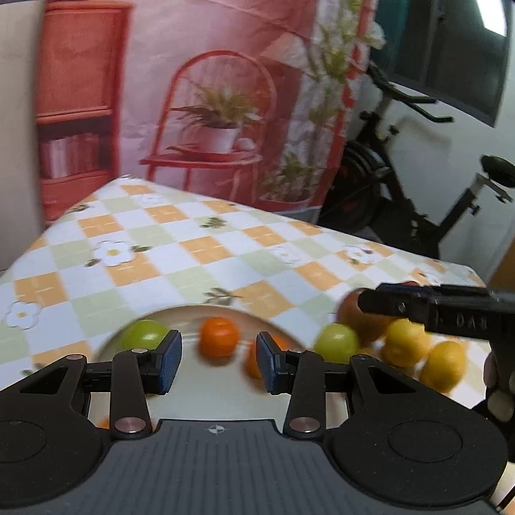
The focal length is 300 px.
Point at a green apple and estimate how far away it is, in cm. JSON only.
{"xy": [336, 342], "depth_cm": 24.5}
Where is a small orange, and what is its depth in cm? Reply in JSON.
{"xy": [219, 338], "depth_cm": 24.4}
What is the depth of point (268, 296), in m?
0.34
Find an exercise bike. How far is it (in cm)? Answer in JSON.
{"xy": [356, 204], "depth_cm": 135.1}
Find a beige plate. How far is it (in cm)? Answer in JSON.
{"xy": [206, 390], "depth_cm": 22.8}
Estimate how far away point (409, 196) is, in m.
1.33
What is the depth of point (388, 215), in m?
1.23
